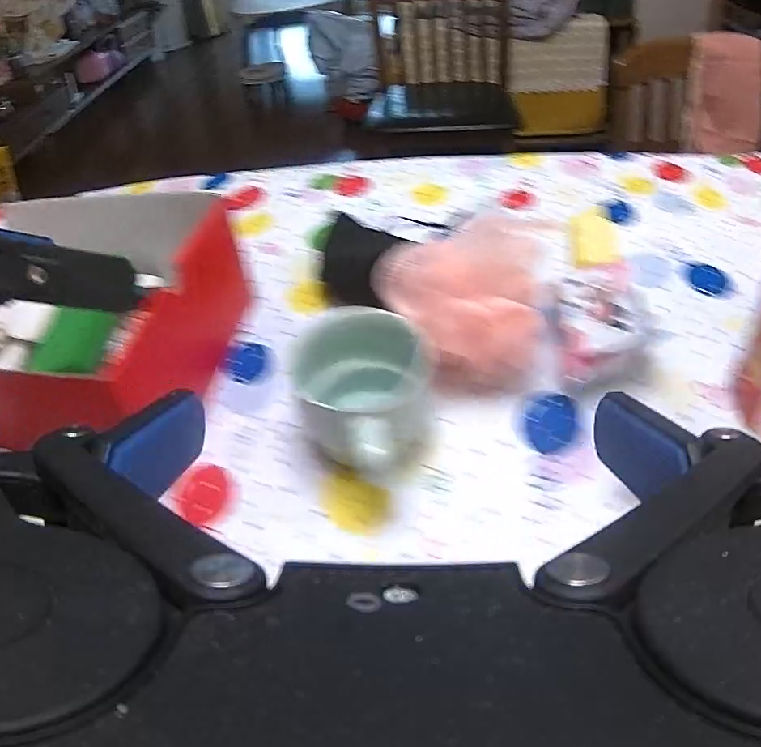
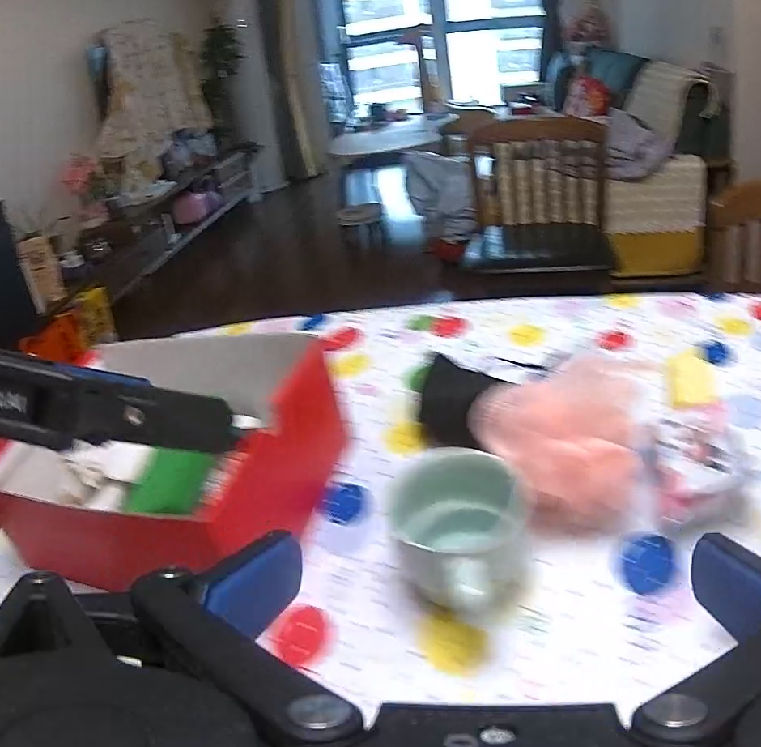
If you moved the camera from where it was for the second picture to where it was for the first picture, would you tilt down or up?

down

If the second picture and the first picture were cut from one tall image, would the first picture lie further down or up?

down

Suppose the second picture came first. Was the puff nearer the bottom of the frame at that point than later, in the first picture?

yes

